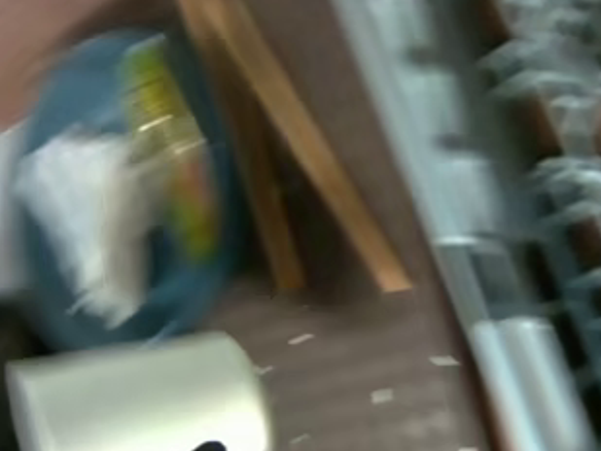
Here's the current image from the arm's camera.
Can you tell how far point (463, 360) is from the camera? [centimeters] approximately 31.1 cm
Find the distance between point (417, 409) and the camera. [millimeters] approximately 327 mm
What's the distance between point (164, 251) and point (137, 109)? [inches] approximately 3.7 in
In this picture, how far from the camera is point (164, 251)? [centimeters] approximately 44.4 cm
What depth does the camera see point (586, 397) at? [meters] approximately 0.259 m
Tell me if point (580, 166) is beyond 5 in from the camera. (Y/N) Y
